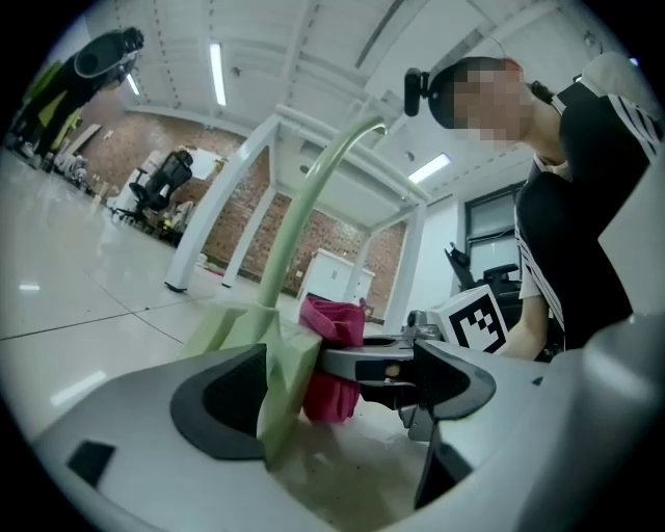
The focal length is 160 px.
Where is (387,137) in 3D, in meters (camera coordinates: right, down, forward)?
(0.764, -2.027, 2.028)

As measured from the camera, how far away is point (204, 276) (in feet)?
2.448

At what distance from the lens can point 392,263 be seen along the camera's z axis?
3.309 m

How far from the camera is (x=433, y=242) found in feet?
8.663

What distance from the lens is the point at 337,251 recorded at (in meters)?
2.852

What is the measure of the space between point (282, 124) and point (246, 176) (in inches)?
101.66

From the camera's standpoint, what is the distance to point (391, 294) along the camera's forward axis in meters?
3.207

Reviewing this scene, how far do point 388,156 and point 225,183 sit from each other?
3076mm

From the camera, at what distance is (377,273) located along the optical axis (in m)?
3.135

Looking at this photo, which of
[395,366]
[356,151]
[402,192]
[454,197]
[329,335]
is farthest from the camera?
[454,197]

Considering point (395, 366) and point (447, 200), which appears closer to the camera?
point (395, 366)

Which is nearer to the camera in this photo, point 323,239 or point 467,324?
point 467,324

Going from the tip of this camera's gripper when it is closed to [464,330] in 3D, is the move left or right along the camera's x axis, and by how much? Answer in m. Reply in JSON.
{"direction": "right", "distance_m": 0.111}

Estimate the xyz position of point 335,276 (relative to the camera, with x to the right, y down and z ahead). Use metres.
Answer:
(-0.053, 0.171, 2.300)

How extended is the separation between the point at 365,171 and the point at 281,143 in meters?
0.423

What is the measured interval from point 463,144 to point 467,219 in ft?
4.307

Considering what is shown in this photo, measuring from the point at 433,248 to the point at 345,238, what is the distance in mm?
1645

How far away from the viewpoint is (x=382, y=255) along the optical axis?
10.614 feet

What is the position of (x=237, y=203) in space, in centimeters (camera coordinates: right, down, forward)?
(-169.6, -104.5, 226.8)

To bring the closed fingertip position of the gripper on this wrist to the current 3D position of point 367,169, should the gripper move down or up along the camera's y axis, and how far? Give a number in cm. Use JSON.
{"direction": "up", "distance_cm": 44.9}

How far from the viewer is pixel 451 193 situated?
8.157 ft

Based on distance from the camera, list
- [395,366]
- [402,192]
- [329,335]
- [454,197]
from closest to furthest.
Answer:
[395,366], [329,335], [402,192], [454,197]

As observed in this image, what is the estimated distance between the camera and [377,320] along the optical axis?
3.002 metres

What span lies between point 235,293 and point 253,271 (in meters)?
1.737

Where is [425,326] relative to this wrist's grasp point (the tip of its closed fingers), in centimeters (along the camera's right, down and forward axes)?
(8.3, 1.1, 3.7)

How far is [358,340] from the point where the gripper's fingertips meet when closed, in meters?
0.057

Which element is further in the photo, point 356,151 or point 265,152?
point 265,152
